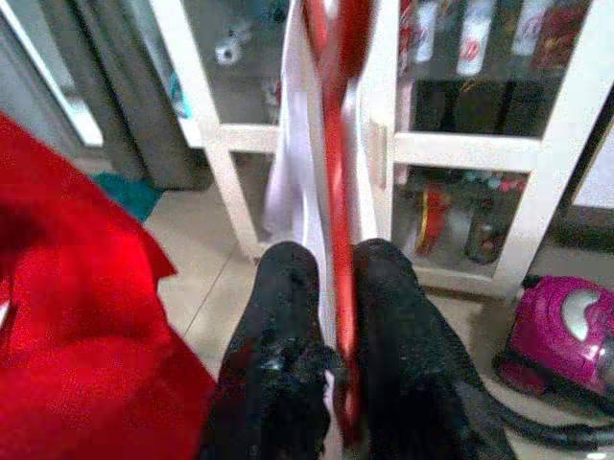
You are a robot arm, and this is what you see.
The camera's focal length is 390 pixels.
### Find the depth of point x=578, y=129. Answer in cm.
55.1 centimeters

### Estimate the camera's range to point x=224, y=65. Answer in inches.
28.6 inches

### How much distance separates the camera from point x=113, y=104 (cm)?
108.2 centimeters

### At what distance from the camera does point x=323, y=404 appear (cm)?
6.1 centimeters

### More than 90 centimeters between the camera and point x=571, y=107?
no

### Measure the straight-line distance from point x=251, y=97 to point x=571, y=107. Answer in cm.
53.7 centimeters

